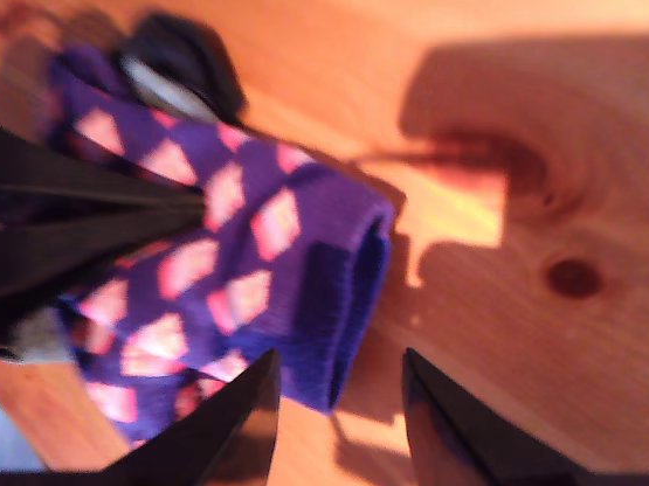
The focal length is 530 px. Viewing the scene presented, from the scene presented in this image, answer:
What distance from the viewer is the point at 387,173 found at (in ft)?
0.57

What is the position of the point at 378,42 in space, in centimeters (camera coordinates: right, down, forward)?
(1.8, -6.6, 17.5)

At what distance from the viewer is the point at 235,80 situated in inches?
8.09

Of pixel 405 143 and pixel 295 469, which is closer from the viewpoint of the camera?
pixel 405 143

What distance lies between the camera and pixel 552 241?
0.491 ft

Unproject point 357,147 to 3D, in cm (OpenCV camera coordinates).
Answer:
(1.1, -3.2, 18.1)

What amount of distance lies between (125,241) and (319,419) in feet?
0.31

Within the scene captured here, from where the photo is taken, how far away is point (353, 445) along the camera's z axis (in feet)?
0.61

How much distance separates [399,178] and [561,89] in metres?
0.05

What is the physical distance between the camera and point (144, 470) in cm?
7.7

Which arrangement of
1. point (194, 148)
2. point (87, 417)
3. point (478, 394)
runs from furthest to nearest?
1. point (87, 417)
2. point (194, 148)
3. point (478, 394)

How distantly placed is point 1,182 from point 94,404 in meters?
0.14

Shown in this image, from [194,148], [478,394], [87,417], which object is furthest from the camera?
[87,417]

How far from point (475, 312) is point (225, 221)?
90 mm

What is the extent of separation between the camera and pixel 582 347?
0.482 feet

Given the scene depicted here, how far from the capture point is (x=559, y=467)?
7.8 cm

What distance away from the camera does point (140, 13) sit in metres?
0.23

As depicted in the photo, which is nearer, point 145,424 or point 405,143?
point 405,143

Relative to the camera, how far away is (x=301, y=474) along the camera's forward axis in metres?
0.20

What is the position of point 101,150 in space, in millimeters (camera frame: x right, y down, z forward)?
(-84, -35, 203)

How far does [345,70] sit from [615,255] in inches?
4.02

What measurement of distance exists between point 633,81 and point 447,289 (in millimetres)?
76

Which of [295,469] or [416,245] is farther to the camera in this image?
[295,469]
